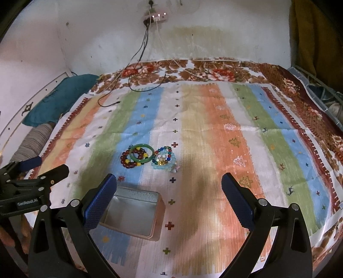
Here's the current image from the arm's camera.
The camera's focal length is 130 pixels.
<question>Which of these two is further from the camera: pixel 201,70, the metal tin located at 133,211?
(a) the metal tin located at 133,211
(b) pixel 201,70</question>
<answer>(b)</answer>
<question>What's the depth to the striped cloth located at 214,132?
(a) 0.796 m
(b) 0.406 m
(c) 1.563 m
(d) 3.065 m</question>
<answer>(b)</answer>
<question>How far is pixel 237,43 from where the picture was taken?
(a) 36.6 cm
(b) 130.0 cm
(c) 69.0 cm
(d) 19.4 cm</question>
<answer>(c)</answer>
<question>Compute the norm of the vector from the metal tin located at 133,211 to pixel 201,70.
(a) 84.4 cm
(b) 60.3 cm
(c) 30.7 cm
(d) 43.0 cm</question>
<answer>(a)</answer>
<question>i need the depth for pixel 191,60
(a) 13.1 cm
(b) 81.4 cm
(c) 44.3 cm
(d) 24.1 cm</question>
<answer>(b)</answer>
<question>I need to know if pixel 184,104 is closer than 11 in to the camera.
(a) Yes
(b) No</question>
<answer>(b)</answer>
